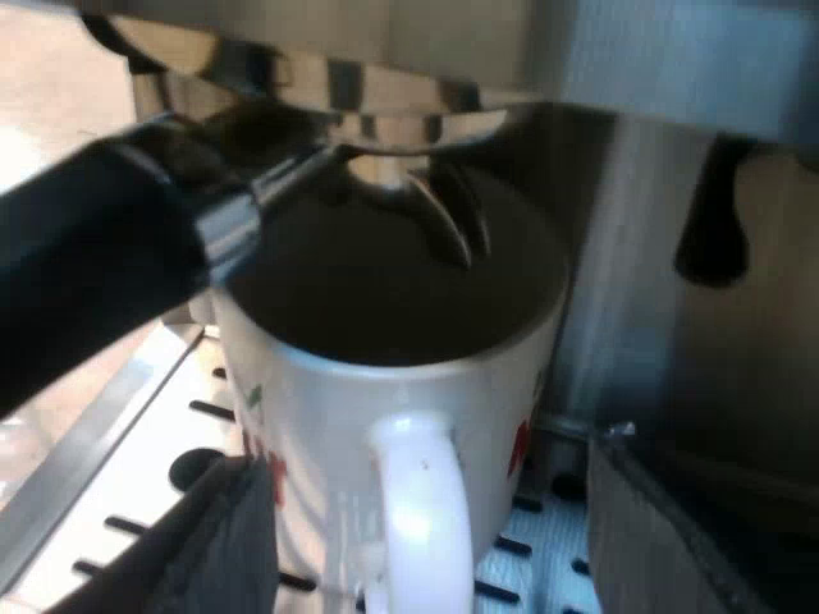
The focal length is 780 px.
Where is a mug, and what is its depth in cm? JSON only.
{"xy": [388, 438], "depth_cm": 15.9}
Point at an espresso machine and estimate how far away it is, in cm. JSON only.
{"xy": [709, 333], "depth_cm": 22.0}
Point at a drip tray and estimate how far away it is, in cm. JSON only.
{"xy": [535, 568], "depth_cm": 22.9}
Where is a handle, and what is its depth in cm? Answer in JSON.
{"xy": [428, 534], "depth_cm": 14.6}
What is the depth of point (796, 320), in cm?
20.8
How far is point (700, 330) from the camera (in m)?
0.220
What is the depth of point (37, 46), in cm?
56.9
